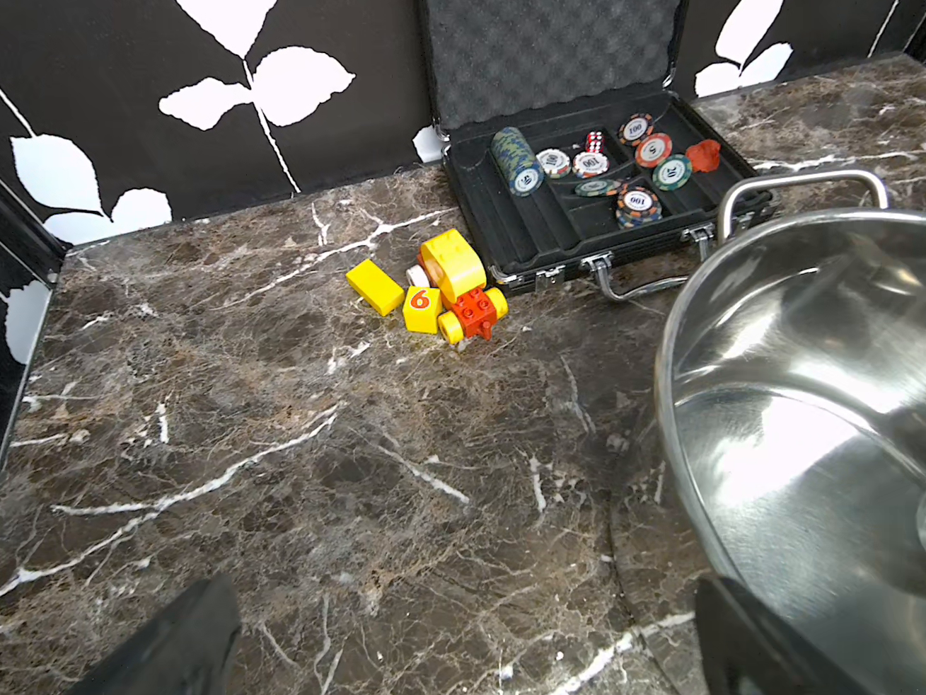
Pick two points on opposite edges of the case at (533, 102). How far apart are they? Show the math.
True size ≈ 29.6 cm
Edges: (434, 124), (671, 73)
Size in pixels = sqrt((671 - 434)^2 + (124 - 73)^2) = 242 px
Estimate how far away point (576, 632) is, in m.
0.31
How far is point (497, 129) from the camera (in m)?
0.55
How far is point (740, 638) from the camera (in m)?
0.08
